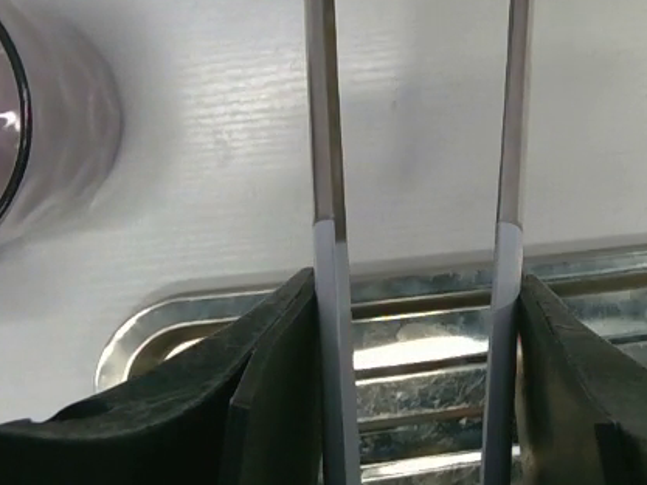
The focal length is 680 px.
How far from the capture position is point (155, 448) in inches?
2.59

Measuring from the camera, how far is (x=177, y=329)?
275 millimetres

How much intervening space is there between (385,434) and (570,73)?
171 millimetres

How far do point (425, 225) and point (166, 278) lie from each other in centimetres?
10.5

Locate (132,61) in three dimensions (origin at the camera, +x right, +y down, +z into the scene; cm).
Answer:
(-7.1, -6.9, 26.8)

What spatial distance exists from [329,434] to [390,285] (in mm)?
146

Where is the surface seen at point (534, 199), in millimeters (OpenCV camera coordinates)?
(88, -18, 272)

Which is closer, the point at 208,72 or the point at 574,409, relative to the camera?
the point at 574,409

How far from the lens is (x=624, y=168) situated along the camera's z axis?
0.882 ft

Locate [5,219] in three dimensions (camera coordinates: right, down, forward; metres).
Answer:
(-0.082, -0.006, 0.194)

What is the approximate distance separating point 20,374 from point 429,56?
0.20 meters

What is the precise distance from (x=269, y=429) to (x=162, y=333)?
183mm

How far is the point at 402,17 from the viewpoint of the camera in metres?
0.26

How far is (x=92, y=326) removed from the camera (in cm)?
28.6

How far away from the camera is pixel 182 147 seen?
0.895ft

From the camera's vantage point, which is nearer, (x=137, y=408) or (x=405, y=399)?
(x=137, y=408)

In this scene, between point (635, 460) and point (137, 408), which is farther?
point (137, 408)

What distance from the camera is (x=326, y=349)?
0.13 m

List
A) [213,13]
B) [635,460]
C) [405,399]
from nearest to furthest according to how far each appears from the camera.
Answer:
1. [635,460]
2. [213,13]
3. [405,399]

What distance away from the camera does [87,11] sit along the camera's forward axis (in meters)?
0.27

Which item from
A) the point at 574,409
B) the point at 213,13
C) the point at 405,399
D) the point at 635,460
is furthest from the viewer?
the point at 405,399

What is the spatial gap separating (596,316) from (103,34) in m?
0.23

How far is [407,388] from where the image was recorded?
0.936 ft
